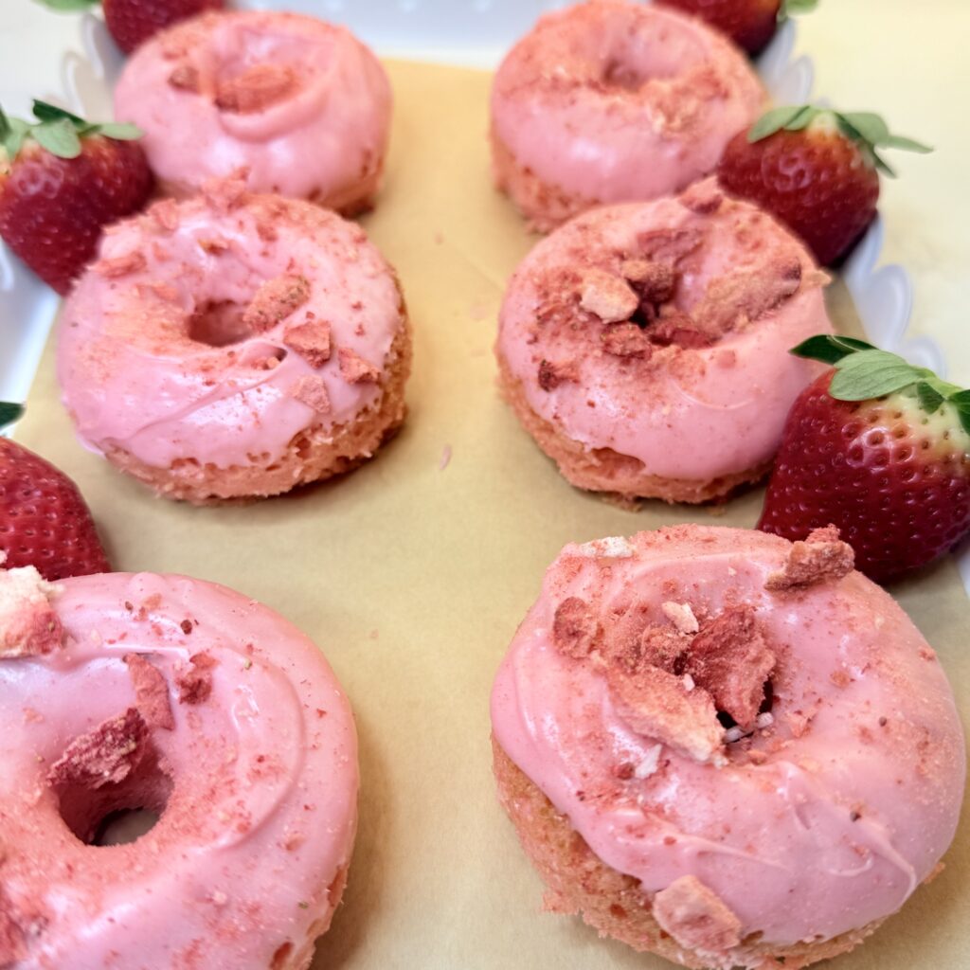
- the freeze-dried strawberry crumb at (732, 662) depth (from camera): 24.6 centimetres
- the fresh strawberry at (813, 172) camera range: 30.8 centimetres
- the strawberry calyx at (841, 122) depth: 30.7 centimetres
- far object the surface at (518, 301) vs the surface at (433, 256): the surface at (433, 256)
- distance between the strawberry calyx at (841, 122) and the pink glazed donut at (235, 347): 14.3 centimetres
